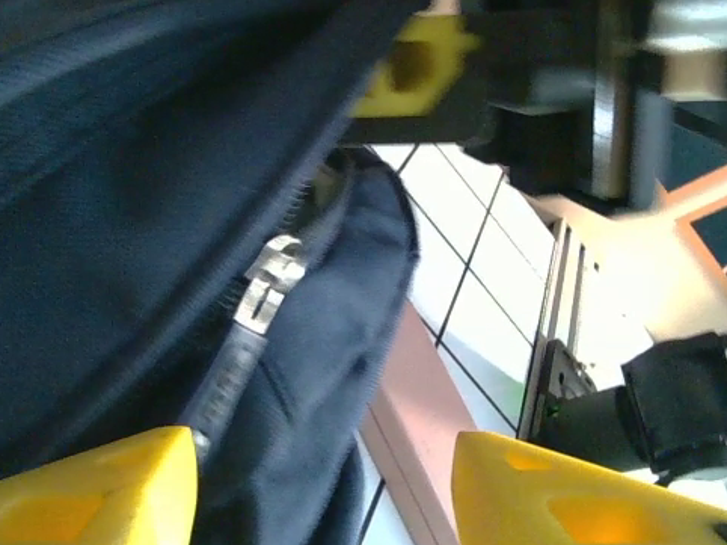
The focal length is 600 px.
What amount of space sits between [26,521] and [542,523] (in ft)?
0.19

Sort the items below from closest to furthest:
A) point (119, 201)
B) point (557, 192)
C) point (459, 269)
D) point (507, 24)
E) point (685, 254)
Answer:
1. point (119, 201)
2. point (507, 24)
3. point (557, 192)
4. point (459, 269)
5. point (685, 254)

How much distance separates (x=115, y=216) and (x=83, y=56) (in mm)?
24

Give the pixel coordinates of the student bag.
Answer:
[61,209]

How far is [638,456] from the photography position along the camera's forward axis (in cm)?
44.2

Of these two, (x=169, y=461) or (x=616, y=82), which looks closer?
(x=169, y=461)

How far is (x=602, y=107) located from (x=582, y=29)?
19mm

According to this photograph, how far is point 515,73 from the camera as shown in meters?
0.12

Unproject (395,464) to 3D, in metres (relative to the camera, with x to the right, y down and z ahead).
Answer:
(0.018, 0.109, 0.347)

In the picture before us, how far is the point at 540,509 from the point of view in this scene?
70 millimetres

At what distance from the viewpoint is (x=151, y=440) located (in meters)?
0.08

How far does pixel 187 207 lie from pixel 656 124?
0.324 ft

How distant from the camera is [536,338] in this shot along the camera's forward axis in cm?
56.6

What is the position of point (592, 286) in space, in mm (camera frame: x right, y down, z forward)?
(265, 15, 719)

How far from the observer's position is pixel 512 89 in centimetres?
12.1

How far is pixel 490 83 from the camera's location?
12.1 cm

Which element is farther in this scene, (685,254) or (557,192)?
(685,254)

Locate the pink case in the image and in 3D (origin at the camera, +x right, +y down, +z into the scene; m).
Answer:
[415, 434], at (0.029, 0.091, 0.346)

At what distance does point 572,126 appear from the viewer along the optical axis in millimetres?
142
